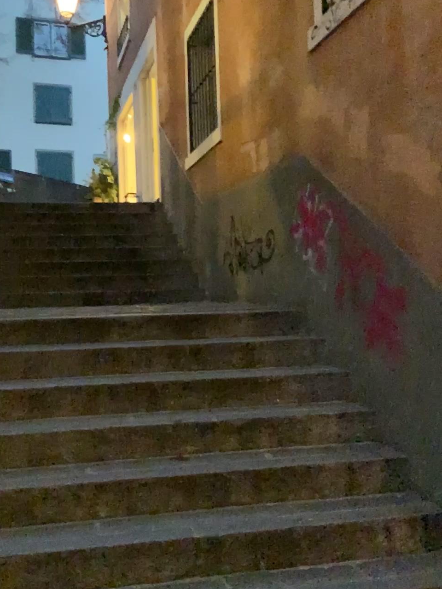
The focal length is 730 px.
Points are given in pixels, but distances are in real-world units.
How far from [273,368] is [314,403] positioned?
1.19 ft

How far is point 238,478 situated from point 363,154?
1.72 meters

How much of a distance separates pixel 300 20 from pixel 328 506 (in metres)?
3.09

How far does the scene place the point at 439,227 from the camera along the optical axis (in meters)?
3.09

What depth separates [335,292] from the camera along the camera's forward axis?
4094 mm

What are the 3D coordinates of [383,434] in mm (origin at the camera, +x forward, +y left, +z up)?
(3541, -773, -663)

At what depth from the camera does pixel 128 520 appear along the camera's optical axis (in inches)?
116

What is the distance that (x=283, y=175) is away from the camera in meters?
4.87

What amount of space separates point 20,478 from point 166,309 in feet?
5.65

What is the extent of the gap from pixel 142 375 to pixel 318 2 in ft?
7.99

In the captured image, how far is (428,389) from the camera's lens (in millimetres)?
3170

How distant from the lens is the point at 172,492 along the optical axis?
10.3ft

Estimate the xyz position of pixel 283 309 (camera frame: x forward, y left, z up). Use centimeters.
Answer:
(468, -40, -10)

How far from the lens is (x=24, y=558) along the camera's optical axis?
8.94ft

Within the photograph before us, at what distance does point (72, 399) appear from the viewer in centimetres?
358

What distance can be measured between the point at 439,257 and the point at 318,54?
178 centimetres

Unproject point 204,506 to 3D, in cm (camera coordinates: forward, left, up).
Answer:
(310, 7, -88)

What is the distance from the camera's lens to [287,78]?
485 cm
